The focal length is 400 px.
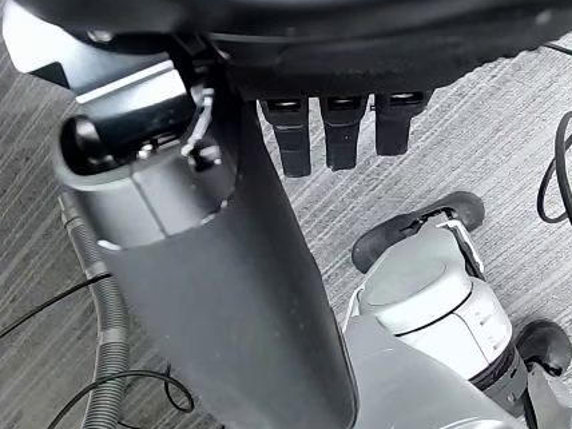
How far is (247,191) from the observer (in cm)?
7.7

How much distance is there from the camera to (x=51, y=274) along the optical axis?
2.616ft

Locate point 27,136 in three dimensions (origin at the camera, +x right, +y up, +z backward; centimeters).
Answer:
(-49.1, 14.8, -77.2)

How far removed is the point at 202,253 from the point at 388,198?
56.9 centimetres

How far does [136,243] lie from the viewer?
0.07 meters

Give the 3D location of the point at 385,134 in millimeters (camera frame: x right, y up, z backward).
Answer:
(33, 26, -132)

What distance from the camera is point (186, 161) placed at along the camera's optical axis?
0.07 metres

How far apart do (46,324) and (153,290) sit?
2.917 feet

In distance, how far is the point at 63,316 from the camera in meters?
0.80

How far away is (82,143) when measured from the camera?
0.07 metres

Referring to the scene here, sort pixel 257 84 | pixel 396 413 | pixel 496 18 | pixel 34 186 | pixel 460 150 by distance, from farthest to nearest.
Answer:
pixel 34 186 → pixel 460 150 → pixel 396 413 → pixel 257 84 → pixel 496 18

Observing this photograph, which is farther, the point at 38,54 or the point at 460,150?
the point at 460,150

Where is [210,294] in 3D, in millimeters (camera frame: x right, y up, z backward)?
(-14, -15, -78)

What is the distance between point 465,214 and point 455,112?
14.8cm

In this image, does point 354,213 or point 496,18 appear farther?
point 354,213

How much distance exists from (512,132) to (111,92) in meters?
0.61

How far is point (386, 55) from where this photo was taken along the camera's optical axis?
64mm

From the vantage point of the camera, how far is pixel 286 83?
0.08 metres

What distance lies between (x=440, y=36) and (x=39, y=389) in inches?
39.94

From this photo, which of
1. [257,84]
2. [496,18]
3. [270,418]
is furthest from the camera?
[270,418]

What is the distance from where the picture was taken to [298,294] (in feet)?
0.31

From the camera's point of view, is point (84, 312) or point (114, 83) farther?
point (84, 312)
